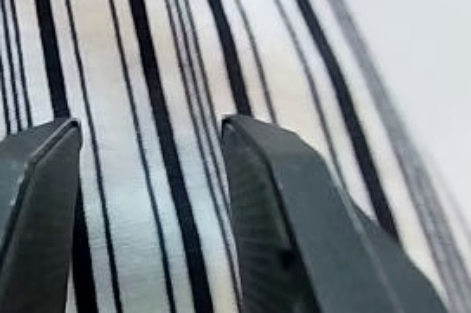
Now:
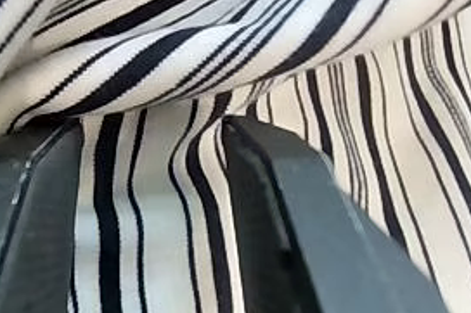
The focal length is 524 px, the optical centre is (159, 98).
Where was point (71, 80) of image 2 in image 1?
moved
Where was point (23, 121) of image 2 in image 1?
moved
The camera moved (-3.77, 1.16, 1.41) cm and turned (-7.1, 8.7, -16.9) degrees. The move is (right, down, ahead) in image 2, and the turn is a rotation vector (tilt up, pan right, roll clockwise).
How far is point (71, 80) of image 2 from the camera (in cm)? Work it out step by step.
Match in image 1: it moved, so can't triangulate
Depth by eye: about 8.6 cm
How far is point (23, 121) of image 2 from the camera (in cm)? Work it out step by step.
Match in image 1: it moved, so can't triangulate
Depth by eye: about 8.4 cm
